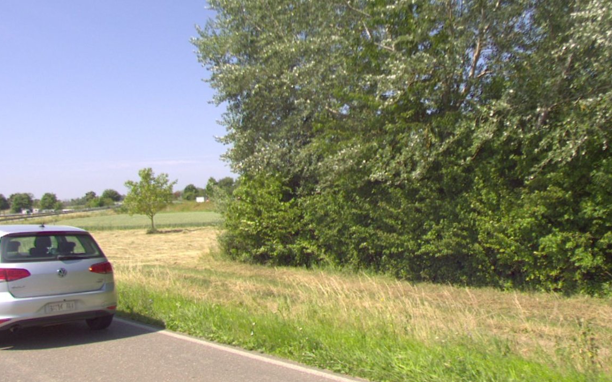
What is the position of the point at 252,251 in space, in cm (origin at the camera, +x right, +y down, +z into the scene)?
(-205, 226, 2063)

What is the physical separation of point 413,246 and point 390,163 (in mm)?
2350

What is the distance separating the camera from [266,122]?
2047 cm

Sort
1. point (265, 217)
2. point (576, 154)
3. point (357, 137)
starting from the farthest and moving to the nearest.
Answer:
point (265, 217) > point (357, 137) > point (576, 154)

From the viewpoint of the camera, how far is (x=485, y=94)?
14.5 meters

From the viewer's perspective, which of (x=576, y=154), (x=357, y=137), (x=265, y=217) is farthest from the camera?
(x=265, y=217)

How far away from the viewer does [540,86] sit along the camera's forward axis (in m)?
14.1

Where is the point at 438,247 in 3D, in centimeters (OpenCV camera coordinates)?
(359, 151, 1436)

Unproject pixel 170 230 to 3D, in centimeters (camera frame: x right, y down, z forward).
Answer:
(-1518, 436, 6026)

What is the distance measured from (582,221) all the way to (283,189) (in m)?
10.9

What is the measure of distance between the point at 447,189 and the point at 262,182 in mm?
8379

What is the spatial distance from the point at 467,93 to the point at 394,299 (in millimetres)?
5786

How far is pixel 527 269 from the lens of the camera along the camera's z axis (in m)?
13.5

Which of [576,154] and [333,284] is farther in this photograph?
[333,284]

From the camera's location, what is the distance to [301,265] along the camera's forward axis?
66.8 feet

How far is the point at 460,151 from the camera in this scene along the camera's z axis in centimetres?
1507

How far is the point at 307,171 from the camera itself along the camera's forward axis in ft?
57.0

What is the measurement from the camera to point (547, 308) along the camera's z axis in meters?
11.8

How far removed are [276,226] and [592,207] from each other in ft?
37.3

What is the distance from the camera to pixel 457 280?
14.6 metres

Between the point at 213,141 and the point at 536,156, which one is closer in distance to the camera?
the point at 536,156

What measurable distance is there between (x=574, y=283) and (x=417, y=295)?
12.5ft

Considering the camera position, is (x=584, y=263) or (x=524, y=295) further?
(x=524, y=295)
